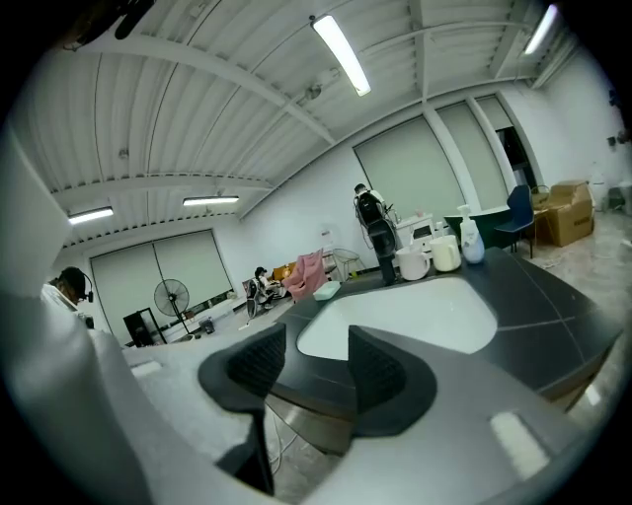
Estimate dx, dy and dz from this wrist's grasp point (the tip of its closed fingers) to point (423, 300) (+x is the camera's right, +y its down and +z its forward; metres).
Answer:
(0.271, 0.067, 0.212)

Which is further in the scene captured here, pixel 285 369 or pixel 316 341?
pixel 316 341

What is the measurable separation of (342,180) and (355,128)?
1078mm

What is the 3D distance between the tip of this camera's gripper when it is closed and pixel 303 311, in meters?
0.476

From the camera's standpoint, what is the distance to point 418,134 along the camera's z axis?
6.827 feet

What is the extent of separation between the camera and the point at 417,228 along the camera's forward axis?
203.7cm

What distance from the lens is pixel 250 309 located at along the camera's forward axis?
2949 millimetres

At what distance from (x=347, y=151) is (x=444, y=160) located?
1928 millimetres

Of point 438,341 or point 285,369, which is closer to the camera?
point 438,341

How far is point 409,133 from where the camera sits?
2156mm

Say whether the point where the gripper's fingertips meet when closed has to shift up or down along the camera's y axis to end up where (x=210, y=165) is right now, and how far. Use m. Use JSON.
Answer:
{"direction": "up", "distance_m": 1.584}

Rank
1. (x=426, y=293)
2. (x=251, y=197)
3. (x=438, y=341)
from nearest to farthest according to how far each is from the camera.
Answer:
(x=438, y=341), (x=426, y=293), (x=251, y=197)

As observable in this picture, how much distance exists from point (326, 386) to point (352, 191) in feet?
10.303

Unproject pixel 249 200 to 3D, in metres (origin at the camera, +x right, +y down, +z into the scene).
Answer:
(-2.090, -1.583, 4.205)

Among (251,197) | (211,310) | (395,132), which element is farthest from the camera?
(251,197)

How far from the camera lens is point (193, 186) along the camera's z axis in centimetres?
206.8

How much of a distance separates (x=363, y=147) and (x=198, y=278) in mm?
5315

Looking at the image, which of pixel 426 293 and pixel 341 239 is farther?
pixel 341 239

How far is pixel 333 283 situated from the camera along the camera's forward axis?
65.9 centimetres

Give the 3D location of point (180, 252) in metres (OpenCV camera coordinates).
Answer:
(-3.807, 0.020, 3.276)

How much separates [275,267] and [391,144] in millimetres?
4270

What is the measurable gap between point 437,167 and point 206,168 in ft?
13.710

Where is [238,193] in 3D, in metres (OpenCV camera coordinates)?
(-2.089, -1.548, 3.527)

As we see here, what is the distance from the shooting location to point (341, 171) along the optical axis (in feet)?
9.511

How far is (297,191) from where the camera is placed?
348.6 cm

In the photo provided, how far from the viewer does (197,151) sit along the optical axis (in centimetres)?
162.4

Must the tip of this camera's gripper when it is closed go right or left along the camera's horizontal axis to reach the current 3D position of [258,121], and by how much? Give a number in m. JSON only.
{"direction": "left", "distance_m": 0.853}
